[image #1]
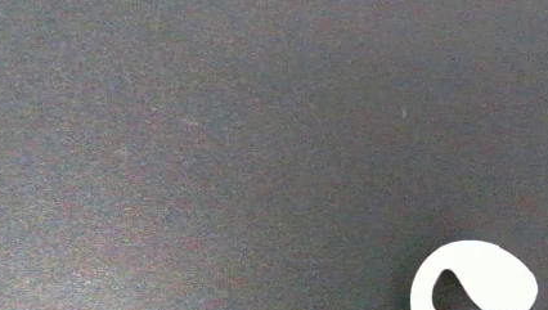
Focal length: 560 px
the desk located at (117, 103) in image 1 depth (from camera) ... 5 in
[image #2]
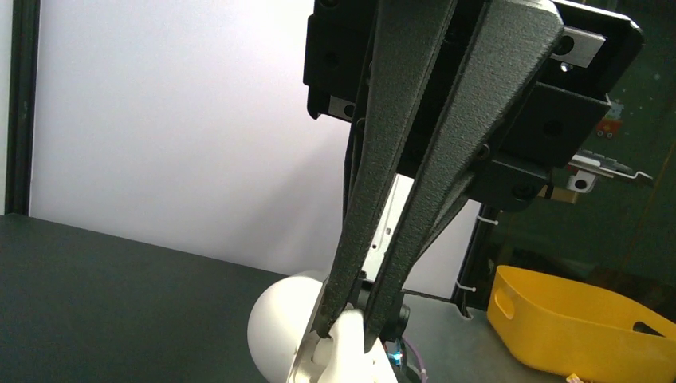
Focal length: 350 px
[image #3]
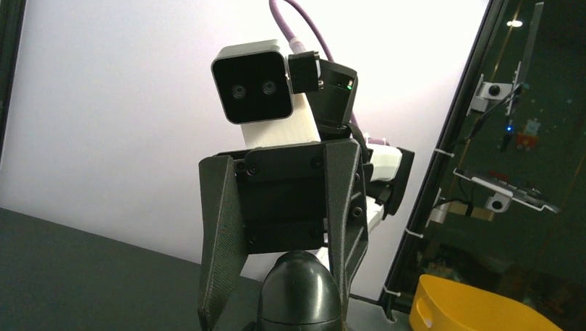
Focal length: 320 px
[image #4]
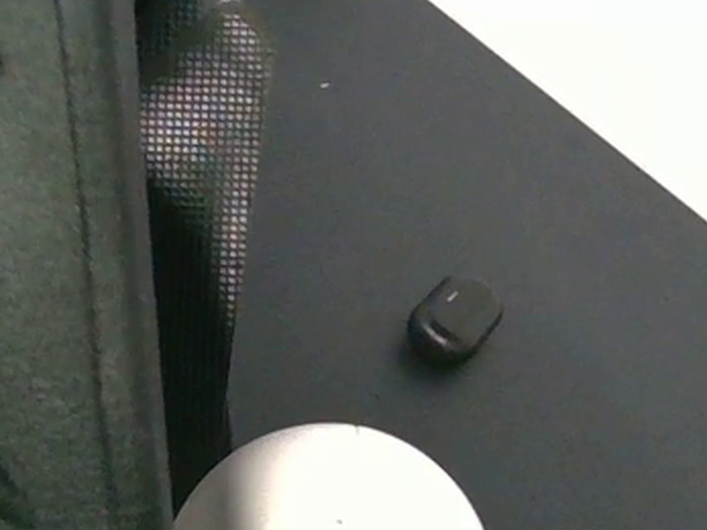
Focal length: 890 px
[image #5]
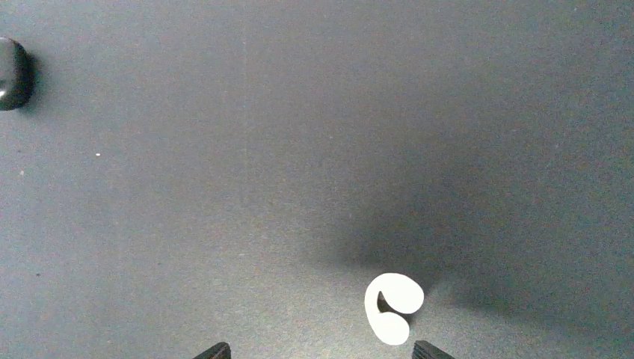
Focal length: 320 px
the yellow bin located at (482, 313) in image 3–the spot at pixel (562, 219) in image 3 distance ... 92 in
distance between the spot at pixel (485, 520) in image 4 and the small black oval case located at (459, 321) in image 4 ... 4 in
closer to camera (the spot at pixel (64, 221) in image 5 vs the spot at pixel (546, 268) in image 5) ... the spot at pixel (546, 268) in image 5
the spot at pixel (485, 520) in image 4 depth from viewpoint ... 16 in
